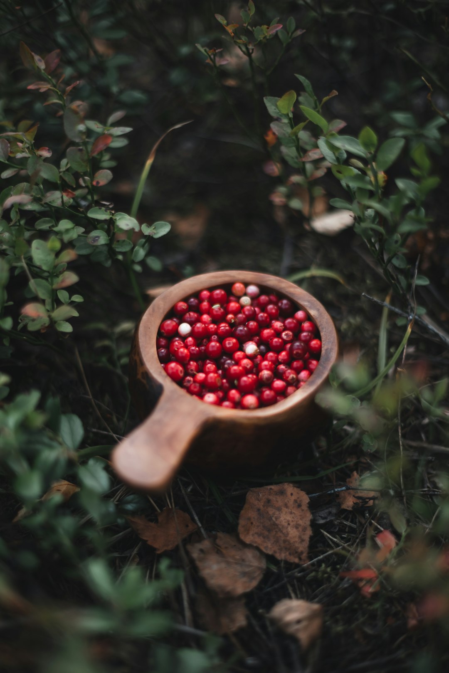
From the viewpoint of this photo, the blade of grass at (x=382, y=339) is 36.3cm away.
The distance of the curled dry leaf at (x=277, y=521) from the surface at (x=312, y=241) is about 22.3cm.
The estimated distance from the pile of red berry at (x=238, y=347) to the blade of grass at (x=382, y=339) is 8.9cm.
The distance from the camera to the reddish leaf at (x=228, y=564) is 28.6cm.
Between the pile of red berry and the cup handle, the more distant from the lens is the pile of red berry.
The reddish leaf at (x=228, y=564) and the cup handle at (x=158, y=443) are 6.9cm apart.
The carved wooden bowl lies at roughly 28.2cm from the camera.
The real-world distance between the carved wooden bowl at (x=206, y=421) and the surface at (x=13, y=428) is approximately 8.5cm.
